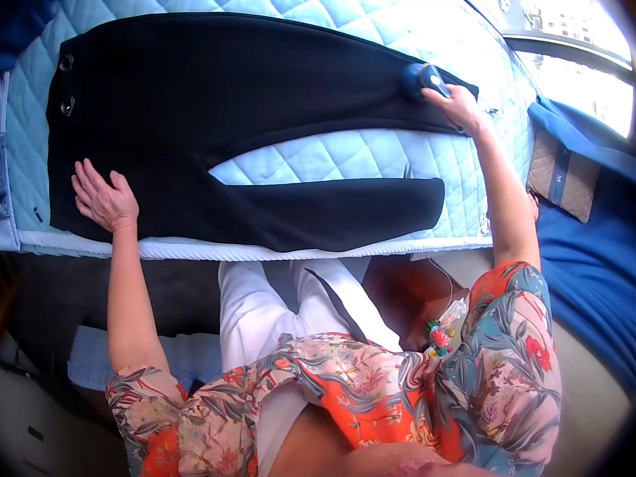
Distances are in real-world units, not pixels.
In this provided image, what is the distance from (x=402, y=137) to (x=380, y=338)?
0.390m

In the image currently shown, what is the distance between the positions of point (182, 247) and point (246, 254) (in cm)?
12.6

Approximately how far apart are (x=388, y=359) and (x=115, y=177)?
1.456ft

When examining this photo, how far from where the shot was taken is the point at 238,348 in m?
0.429

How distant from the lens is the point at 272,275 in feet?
2.819

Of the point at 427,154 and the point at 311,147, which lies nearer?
the point at 311,147

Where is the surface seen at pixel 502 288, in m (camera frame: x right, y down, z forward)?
(0.202, 0.056, 0.209)

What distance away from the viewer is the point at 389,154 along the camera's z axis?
45.4 cm

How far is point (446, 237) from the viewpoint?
2.210 feet

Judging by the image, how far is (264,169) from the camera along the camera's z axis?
0.391m

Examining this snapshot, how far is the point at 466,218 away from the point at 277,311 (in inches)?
24.77

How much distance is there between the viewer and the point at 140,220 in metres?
0.332

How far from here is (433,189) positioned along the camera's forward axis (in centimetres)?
51.7

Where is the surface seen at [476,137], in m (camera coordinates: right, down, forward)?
(0.246, -0.150, 0.296)

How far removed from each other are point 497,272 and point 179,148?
17.79 inches

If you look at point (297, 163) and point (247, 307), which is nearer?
point (297, 163)

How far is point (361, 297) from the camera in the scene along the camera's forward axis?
0.561 metres

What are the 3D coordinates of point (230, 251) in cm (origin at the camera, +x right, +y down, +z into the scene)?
(-16.4, 2.6, 44.4)

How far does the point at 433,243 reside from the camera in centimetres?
65.9

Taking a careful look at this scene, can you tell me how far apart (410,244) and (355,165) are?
0.289 metres
